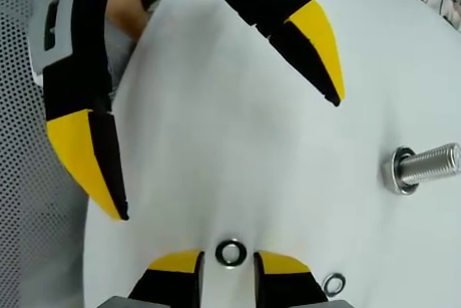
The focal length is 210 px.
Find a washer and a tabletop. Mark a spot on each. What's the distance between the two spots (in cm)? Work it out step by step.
Washer: pixel (233, 252), depth: about 11.8 cm
Tabletop: pixel (222, 134), depth: about 13.2 cm
Offset across the image: about 7.1 cm
Depth offset = 13.2 - 11.8 = 1.4 cm
Distance = sqrt(offset across the image^2 + depth offset^2) = sqrt(7.1^2 + 1.4^2) = 7.2 cm
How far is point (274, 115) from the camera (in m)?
0.132
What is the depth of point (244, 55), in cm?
14.2
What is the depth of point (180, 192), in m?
0.127
